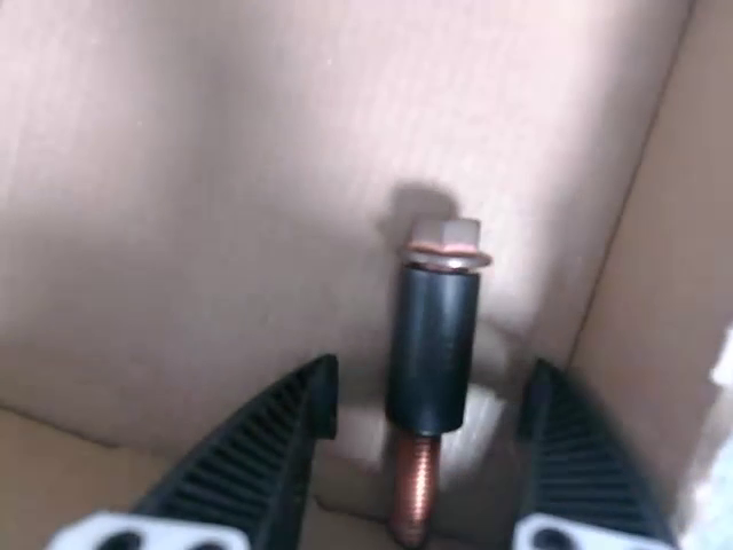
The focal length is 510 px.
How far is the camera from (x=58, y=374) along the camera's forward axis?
12.7 cm

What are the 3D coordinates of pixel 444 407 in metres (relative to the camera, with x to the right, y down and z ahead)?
(0.015, 0.030, 0.118)

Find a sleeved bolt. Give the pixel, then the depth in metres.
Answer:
(433, 344), 0.117 metres

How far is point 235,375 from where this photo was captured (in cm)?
12.8

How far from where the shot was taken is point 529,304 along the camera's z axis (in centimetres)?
13.5

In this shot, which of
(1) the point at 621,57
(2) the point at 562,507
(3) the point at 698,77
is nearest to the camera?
(2) the point at 562,507

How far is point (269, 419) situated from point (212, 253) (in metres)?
0.05

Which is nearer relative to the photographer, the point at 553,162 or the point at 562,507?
the point at 562,507

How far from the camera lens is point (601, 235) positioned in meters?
0.14

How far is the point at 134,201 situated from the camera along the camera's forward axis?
0.13 meters

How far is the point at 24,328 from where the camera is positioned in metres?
0.13

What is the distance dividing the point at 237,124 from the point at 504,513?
0.397 ft

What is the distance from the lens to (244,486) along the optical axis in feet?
0.28

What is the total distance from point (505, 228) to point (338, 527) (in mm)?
85

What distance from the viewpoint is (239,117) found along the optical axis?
0.13 metres

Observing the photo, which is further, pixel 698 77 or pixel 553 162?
pixel 553 162

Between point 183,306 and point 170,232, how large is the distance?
0.062 feet

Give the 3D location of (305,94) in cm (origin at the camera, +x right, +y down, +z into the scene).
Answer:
(-1.9, -4.7, 13.4)
